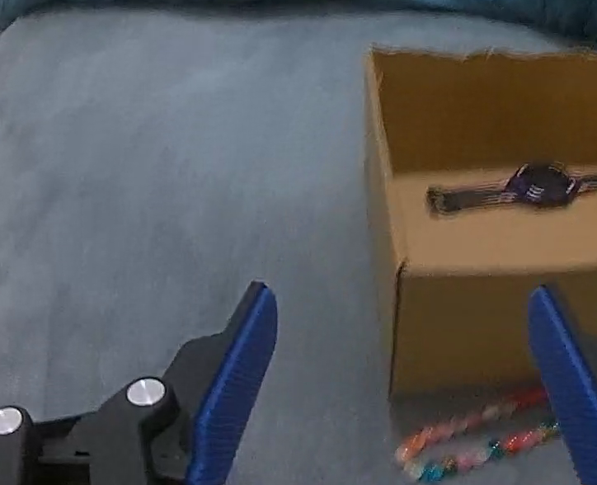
What is the distance between the camera and the spot at (351, 26) in mm? Answer in a sentence. Answer: The depth is 650 millimeters.
Is the camera more than 200 millimeters away from the spot at (579, 88)? Yes or no? Answer: Yes
The spot at (65, 223) or the spot at (230, 27): which one is nearer the camera? Answer in a sentence. Answer: That's the spot at (65, 223).
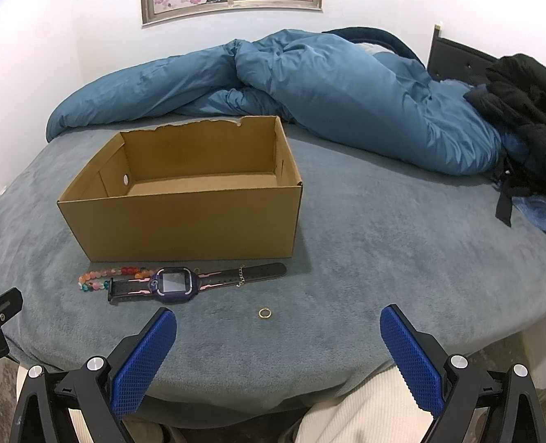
What is the distance between the camera and the spot at (336, 266) in mm? Answer in a sentence. Answer: The depth is 309 millimeters.
Is the camera more than 500 millimeters away from the spot at (117, 300)? Yes or no? Answer: No
The spot at (305, 138) or the spot at (278, 66): which one is nearer the camera? Answer in a sentence. Answer: That's the spot at (278, 66).
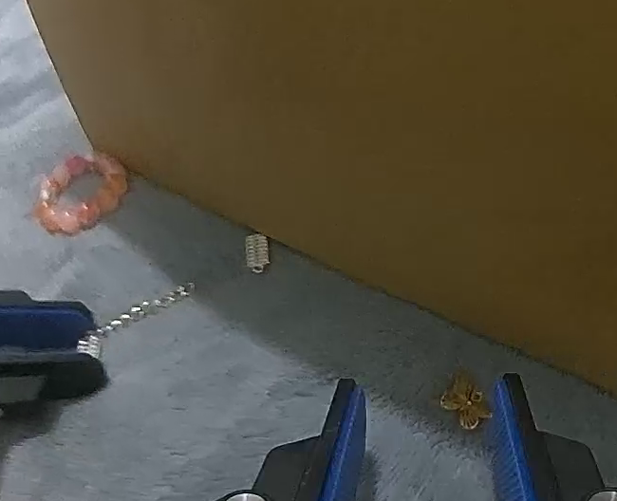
What is the distance between the camera and the spot at (381, 464) in mm? Answer in a sentence. Answer: The depth is 134 millimeters.
Is the camera more than 200 millimeters away from the spot at (488, 49)? Yes or no? Answer: No
The spot at (451, 249) or the spot at (423, 83): which one is nearer the camera? Answer in a sentence. Answer: That's the spot at (423, 83).
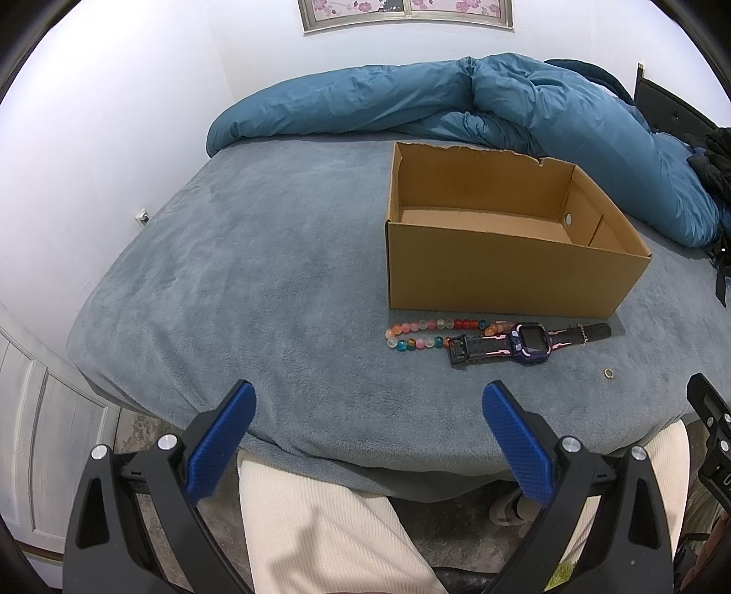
What is the distance between the camera and the spot at (381, 94) in mm? Answer in a sentence. Answer: The depth is 564 millimeters.
Is the camera more than 900 millimeters away from the spot at (240, 163)? Yes or no? Answer: No
The spot at (498, 108) or the spot at (346, 349): which one is nearer the camera? Answer in a sentence. Answer: That's the spot at (346, 349).
